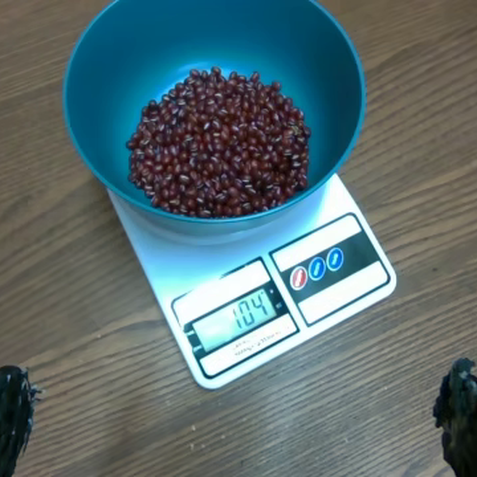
The span of the display at <249, 310> from edge to edge is 2.2 centimetres.
Seen from the camera, the display at <249, 310> lies at a depth of 28.6 centimetres.
The longest visible dimension of the display at <249, 310> is 5.2 centimetres.
